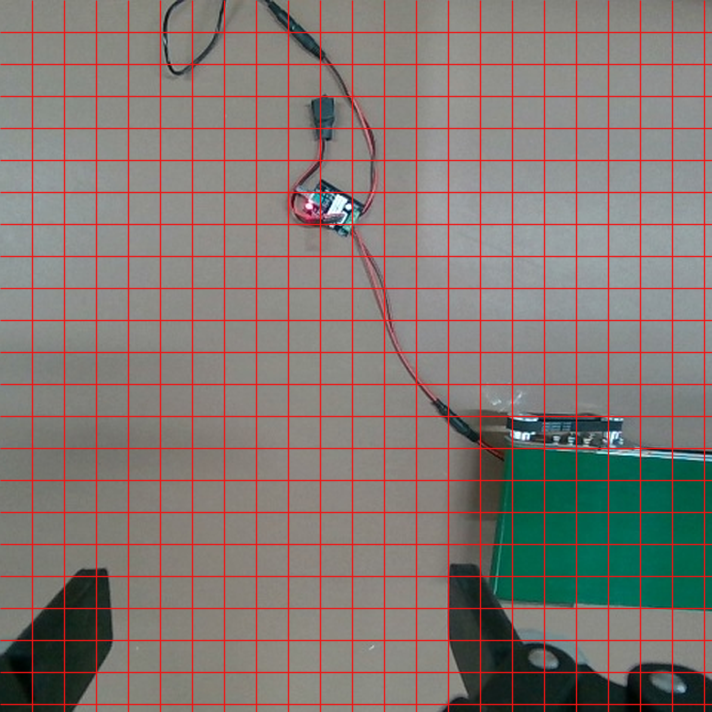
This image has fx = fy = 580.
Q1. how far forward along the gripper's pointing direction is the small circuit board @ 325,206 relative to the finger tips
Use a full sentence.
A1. The approach depth from the fingertips to the small circuit board @ 325,206 is about 15.7 inches.

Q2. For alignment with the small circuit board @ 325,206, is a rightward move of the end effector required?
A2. yes

